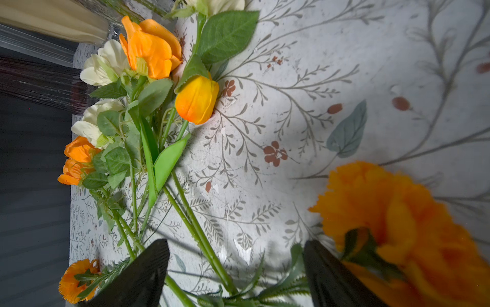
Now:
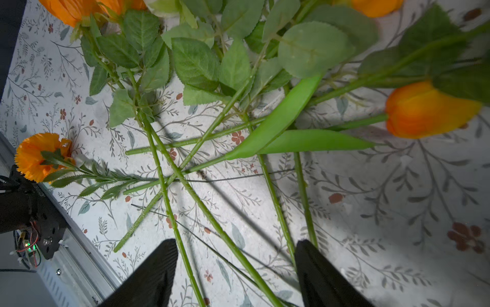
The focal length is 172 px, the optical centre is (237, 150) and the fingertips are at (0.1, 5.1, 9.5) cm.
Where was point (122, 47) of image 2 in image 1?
[96, 177]
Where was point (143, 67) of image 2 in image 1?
[111, 180]
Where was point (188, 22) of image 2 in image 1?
[110, 142]
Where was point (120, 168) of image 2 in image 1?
[119, 259]
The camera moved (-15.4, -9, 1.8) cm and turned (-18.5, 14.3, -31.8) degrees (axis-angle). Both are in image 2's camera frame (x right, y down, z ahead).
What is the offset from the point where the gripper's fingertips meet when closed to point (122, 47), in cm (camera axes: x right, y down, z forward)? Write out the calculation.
In image 1: (96, 177)
Lens distortion: small
With the camera's turn undone = (96, 177) rotated by (18.5, -14.3, 31.8) degrees = (14, -5)
Shift in x = 14 - 122 = -108 px
Pixels from centre = 14 - 237 = -223 px
Depth = (focal length * move right - pixels from centre * move ahead) / shift = (172 * (-15.4) - (-223) * 1.8) / (-108) = (-2648.8 - (-401.4)) / (-108) = -2247.4 / (-108) = 20.8 cm
Right of the camera: about -13.9 cm
Down from the camera: about -11.6 cm
From the fingertips = (right, down, depth) - fingertips = (-13.9, -11.6, 20.8) - (0.1, 5.1, 9.5) = (-14.0, -16.7, 11.3) cm
If I closed now, would that point be between the fingertips? no
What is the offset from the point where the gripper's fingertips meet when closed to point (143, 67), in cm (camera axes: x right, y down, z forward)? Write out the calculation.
In image 1: (111, 180)
Lens distortion: small
With the camera's turn undone = (111, 180) rotated by (18.5, -14.3, 31.8) degrees = (38, 15)
Shift in x = 38 - 143 = -105 px
Pixels from centre = 38 - 237 = -199 px
Depth = (focal length * move right - pixels from centre * move ahead) / shift = (172 * (-15.4) - (-199) * 1.8) / (-105) = (-2648.8 - (-358.2)) / (-105) = -2290.6 / (-105) = 21.8 cm
Right of the camera: about -11.9 cm
Down from the camera: about -9.7 cm
From the fingertips = (right, down, depth) - fingertips = (-11.9, -9.7, 21.8) - (0.1, 5.1, 9.5) = (-12.0, -14.8, 12.3) cm
If I closed now, would that point be between the fingertips? no
